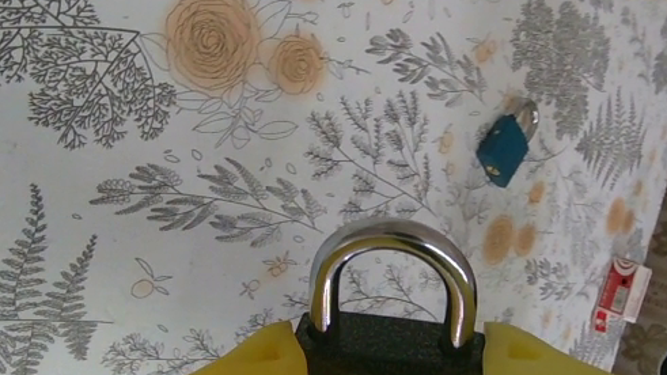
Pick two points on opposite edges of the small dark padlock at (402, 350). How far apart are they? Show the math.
Actual size ≈ 2.8 cm
Opposite edges: (302, 345), (482, 354)
Size in pixels = √((482 − 302)² + (354 − 345)²) = 180 px
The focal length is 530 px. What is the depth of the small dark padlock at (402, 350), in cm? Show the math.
Depth = focal length × actual size / size in pixels = 530 × 2.8 / 180 = 8.2 cm
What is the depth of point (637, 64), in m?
0.51
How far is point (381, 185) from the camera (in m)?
0.30
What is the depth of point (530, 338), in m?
0.09
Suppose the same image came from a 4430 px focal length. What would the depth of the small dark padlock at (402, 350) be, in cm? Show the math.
Depth = focal length × actual size / size in pixels = 4430 × 2.8 / 180 = 68.9 cm
